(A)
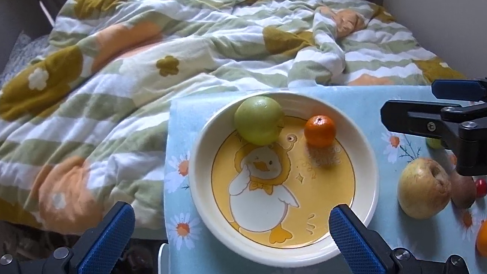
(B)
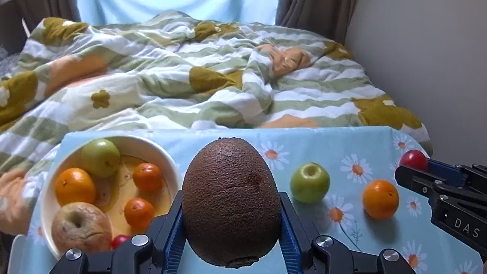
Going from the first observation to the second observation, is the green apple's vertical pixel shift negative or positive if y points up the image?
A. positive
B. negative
B.
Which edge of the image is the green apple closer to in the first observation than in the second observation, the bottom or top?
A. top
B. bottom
A.
